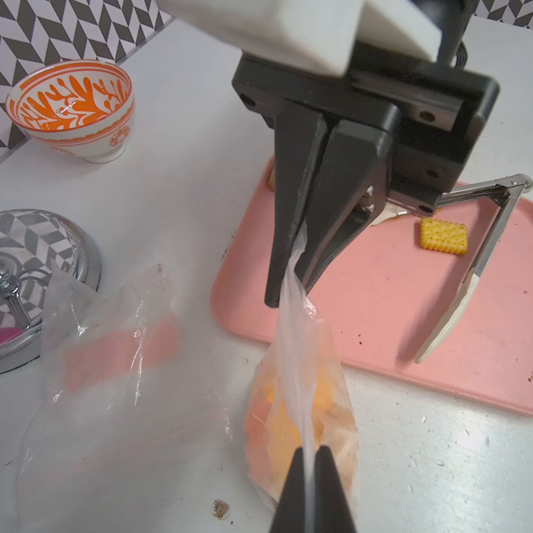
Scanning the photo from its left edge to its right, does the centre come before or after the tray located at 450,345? before
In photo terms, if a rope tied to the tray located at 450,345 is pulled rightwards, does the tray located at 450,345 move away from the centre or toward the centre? away from the centre
